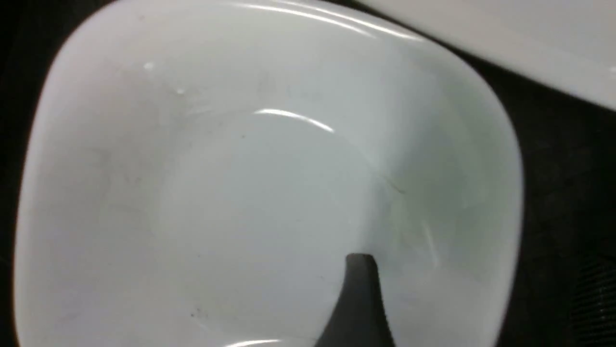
| range the surface at (35, 187) to the surface at (73, 121) | 1.0 inches. |
| 3D distance between the surface at (26, 109) and the surface at (423, 22) | 4.9 inches. |
| the surface at (284, 49) distance from viewpoint | 5.2 inches. |
| lens-to-surface at (542, 227) distance | 5.0 inches. |
| camera range to the surface at (73, 121) | 5.4 inches. |
| the surface at (26, 109) observed depth | 5.4 inches. |
